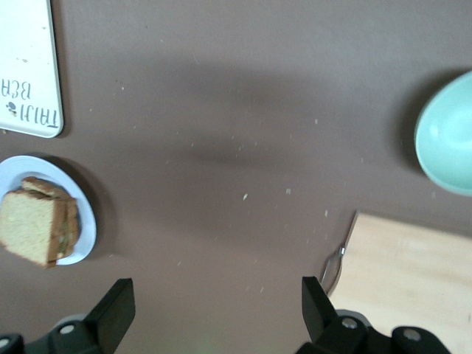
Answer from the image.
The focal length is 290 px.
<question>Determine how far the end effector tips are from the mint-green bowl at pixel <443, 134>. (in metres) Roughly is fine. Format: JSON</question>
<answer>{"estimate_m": 0.33}</answer>
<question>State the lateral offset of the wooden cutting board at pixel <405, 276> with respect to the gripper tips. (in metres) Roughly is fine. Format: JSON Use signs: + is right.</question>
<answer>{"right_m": 0.26}</answer>
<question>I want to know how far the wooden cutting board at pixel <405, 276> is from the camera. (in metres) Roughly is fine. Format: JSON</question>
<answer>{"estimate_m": 0.41}</answer>
